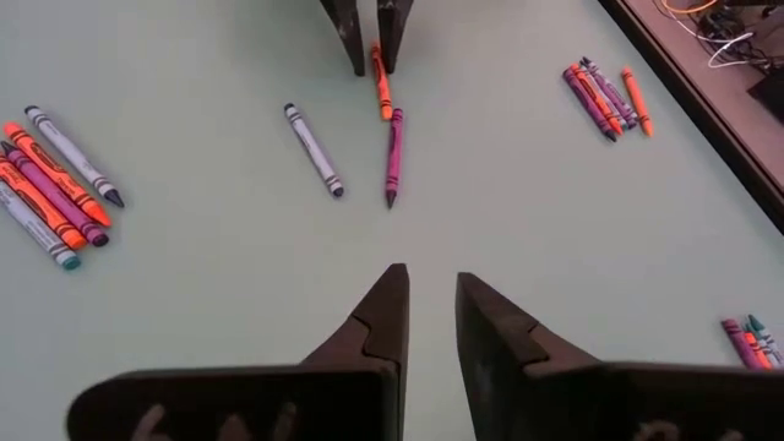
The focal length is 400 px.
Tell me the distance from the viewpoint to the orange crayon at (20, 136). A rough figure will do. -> 22 cm
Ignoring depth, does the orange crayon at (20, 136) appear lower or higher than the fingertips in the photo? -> higher
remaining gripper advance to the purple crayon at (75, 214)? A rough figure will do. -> 10 cm
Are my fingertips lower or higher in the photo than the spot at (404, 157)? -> lower
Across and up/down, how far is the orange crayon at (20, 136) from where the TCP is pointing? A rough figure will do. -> 23 cm left and 2 cm up
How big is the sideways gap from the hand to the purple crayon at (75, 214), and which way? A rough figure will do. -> 18 cm left
